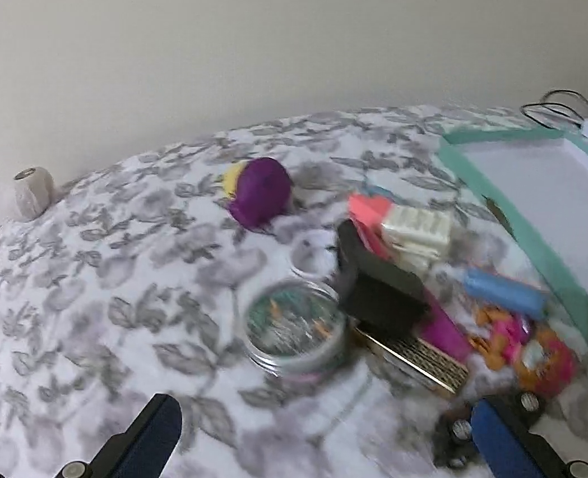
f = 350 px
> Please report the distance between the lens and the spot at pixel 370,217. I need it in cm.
I'd say 29.8 cm.
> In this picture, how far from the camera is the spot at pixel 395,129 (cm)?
The depth is 45.9 cm.
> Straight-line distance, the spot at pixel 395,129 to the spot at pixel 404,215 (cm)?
My estimate is 25.8 cm.
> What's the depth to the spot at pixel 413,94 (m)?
0.556 m.
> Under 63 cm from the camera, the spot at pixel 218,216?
yes
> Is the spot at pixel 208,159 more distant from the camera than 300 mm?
yes
